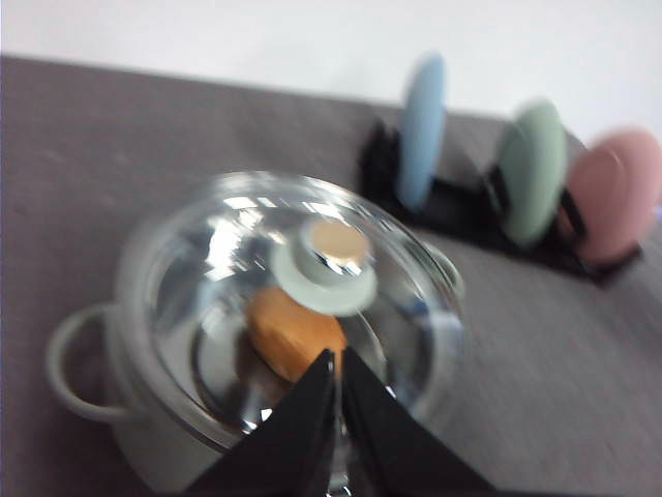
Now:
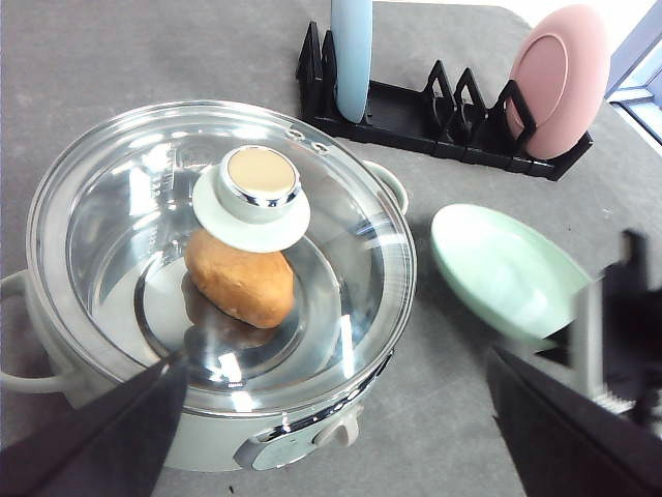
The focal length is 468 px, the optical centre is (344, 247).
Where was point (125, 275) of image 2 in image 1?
[188, 324]
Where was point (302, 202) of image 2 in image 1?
[369, 272]
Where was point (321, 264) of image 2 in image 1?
[368, 338]
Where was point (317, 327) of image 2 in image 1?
hidden
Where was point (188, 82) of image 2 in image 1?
[263, 159]
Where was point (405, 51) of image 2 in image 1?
[461, 152]
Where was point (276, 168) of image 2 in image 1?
[351, 239]
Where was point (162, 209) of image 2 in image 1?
[233, 268]
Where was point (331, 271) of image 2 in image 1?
[378, 346]
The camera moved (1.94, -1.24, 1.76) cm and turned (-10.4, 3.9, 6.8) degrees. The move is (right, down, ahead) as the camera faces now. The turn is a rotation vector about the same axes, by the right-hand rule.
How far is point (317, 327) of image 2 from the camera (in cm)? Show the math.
Match in image 1: hidden, so can't triangulate
Depth ≈ 40.2 cm
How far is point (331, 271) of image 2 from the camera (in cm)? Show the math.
Match in image 1: (378, 346)
Lens distortion: small
Corrected for the turn = (378, 346) rotated by (10.4, -3.9, -6.8) degrees = (352, 257)
Shift in x = 352 − 331 = 21 px
Pixels from centre = 352 − 344 = 8 px
Depth = (focal length × move right − pixels from centre × move ahead) ÷ shift = (468 × 1.94 − 8 × 1.76) ÷ 21 = (907.92 − 14.08) ÷ 21 = 893.84 ÷ 21 = 42.6 cm
